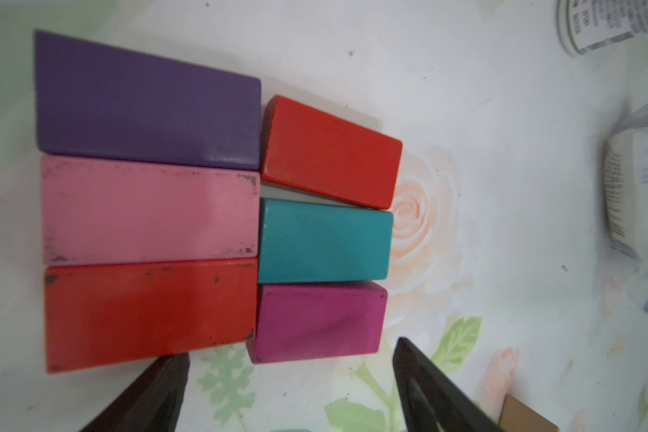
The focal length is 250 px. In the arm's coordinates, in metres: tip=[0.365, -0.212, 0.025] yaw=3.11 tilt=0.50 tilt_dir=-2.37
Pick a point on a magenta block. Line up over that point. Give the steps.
Magenta block: at (317, 323)
Spot straight below the gripper: (291, 349)
Error right in the image ≈ 0.012 m
Error up in the image ≈ 0.007 m
Image right, in the arm's axes = (cos(yaw), sin(yaw)) = (cos(3.11), sin(3.11)) = (-1.000, 0.032)
Image up, in the arm's axes = (-sin(yaw), cos(yaw)) = (-0.032, -1.000)
Move = error right × image right + error up × image up = 0.012 × (-1.000, 0.032) + 0.007 × (-0.032, -1.000) = (-0.012, -0.007) m
New position = tip + move = (0.365, -0.212) + (-0.012, -0.007) = (0.353, -0.219) m
Distance to move = √((-0.012)² + (-0.007)²) = 0.014 m
Lined up before the move (within 0.02 m)? 0.014 < 0.02, so yes
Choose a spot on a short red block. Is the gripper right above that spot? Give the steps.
Short red block: at (330, 153)
Spot straight below the gripper: (291, 349)
Error right in the image ≈ 0.018 m
Error up in the image ≈ 0.072 m
Image right, in the arm's axes = (cos(yaw), sin(yaw)) = (cos(3.11), sin(3.11)) = (-1.000, 0.032)
Image up, in the arm's axes = (-sin(yaw), cos(yaw)) = (-0.032, -1.000)
Move = error right × image right + error up × image up = 0.018 × (-1.000, 0.032) + 0.072 × (-0.032, -1.000) = (-0.020, -0.071) m
New position = tip + move = (0.365, -0.212) + (-0.020, -0.071) = (0.345, -0.283) m
Distance to move = √((-0.020)² + (-0.071)²) = 0.074 m
Lined up (within 0.02 m)? 0.074 ≥ 0.02, so no
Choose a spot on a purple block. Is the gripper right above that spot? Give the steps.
Purple block: at (147, 103)
Spot straight below the gripper: (291, 349)
Error right in the image ≈ -0.045 m
Error up in the image ≈ 0.083 m
Image right, in the arm's axes = (cos(yaw), sin(yaw)) = (cos(3.11), sin(3.11)) = (-1.000, 0.032)
Image up, in the arm's axes = (-sin(yaw), cos(yaw)) = (-0.032, -1.000)
Move = error right × image right + error up × image up = -0.045 × (-1.000, 0.032) + 0.083 × (-0.032, -1.000) = (0.042, -0.084) m
New position = tip + move = (0.365, -0.212) + (0.042, -0.084) = (0.407, -0.296) m
Distance to move = √(0.042² + (-0.084)²) = 0.094 m
Lined up (within 0.02 m)? 0.094 ≥ 0.02, so no
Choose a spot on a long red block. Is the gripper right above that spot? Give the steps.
Long red block: at (147, 310)
Spot straight below the gripper: (291, 349)
Error right in the image ≈ -0.048 m
Error up in the image ≈ 0.026 m
Image right, in the arm's axes = (cos(yaw), sin(yaw)) = (cos(3.11), sin(3.11)) = (-1.000, 0.032)
Image up, in the arm's axes = (-sin(yaw), cos(yaw)) = (-0.032, -1.000)
Move = error right × image right + error up × image up = -0.048 × (-1.000, 0.032) + 0.026 × (-0.032, -1.000) = (0.047, -0.028) m
New position = tip + move = (0.365, -0.212) + (0.047, -0.028) = (0.412, -0.240) m
Distance to move = √(0.047² + (-0.028)²) = 0.055 m
Lined up (within 0.02 m)? 0.055 ≥ 0.02, so no
